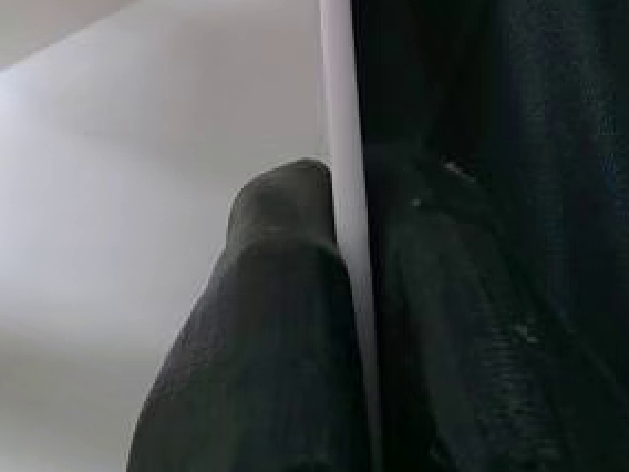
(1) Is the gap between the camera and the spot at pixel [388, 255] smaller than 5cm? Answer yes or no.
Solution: No.
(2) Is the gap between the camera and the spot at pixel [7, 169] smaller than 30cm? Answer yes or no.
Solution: Yes.
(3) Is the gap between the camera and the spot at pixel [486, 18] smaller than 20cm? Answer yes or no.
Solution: Yes.
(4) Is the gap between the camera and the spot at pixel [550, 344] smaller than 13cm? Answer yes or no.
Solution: Yes.
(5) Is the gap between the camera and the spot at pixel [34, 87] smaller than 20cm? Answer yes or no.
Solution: Yes.
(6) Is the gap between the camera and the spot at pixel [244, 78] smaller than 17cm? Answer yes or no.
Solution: Yes.
